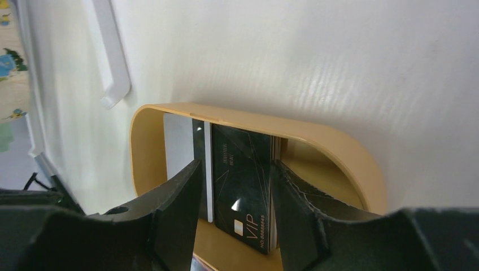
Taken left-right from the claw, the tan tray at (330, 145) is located 4 centimetres to the right.
